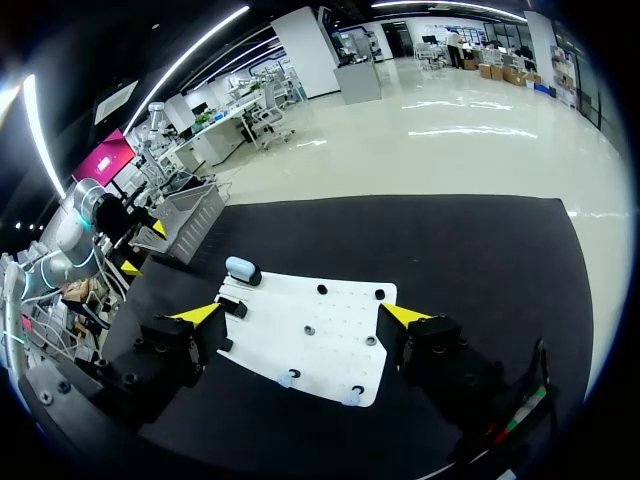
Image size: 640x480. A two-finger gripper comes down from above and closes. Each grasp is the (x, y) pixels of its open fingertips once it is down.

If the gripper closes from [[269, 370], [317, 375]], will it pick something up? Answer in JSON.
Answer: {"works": true}

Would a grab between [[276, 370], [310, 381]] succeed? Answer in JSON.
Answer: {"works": true}

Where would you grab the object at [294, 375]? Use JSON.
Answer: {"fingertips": [[277, 374], [306, 379]]}

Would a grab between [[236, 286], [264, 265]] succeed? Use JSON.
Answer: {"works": true}

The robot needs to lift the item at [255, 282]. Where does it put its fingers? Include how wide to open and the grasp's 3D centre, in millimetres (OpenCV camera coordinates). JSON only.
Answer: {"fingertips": [[244, 256], [244, 296]], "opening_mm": 84, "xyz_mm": [-105, 68, 335]}

